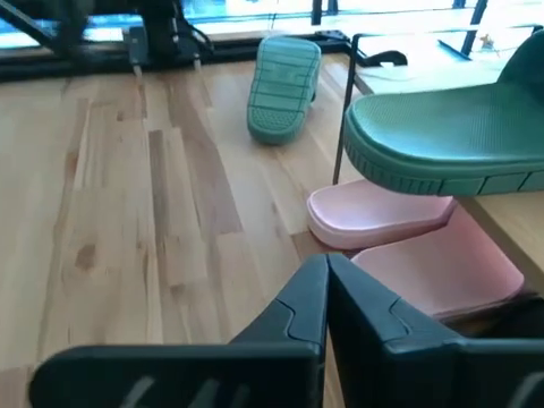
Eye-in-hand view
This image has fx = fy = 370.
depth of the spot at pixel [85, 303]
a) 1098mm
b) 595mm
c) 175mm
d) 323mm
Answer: d)
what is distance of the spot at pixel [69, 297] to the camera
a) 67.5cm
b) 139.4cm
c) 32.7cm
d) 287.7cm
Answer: c)
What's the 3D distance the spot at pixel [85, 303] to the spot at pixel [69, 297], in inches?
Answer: 0.6in
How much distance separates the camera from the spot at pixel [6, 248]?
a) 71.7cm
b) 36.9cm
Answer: b)
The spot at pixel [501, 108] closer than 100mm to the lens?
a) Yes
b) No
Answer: b)
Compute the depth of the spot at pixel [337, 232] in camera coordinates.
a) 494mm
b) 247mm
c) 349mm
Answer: c)
